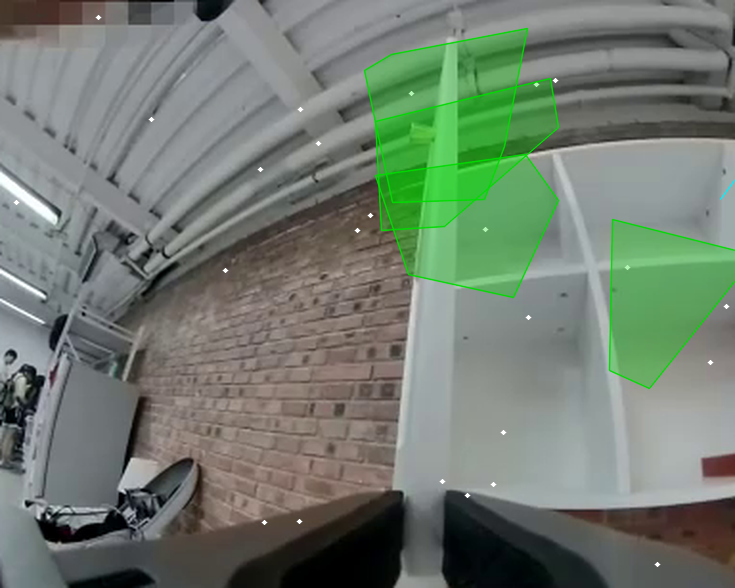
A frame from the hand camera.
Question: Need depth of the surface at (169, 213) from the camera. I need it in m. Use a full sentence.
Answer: The distance between the lens and the surface at (169, 213) is 1.81 meters.

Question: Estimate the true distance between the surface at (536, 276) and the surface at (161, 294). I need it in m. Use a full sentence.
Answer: The 3D distance between the surface at (536, 276) and the surface at (161, 294) comes to 3.10 meters.

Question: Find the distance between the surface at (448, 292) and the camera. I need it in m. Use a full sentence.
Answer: From where the picture was taken, the surface at (448, 292) is about 0.13 meters away.

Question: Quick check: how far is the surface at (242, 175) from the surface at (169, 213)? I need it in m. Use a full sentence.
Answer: The surface at (169, 213) lies at a distance from the surface at (242, 175) of about 0.63 meters.

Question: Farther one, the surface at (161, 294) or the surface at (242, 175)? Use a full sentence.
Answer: Between the surface at (242, 175) and the surface at (161, 294), the one that lies farther from the camera is the surface at (161, 294).

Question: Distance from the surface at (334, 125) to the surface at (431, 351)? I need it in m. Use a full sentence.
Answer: The surface at (431, 351) and the surface at (334, 125) are 1.65 meters apart.

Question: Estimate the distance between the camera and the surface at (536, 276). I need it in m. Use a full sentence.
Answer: The z-distance from the camera to the surface at (536, 276) is 0.39 meters.

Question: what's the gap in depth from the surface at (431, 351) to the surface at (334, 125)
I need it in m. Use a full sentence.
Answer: The distance from the camera to the surface at (334, 125) exceeds that to the surface at (431, 351) by 1.36 meters.

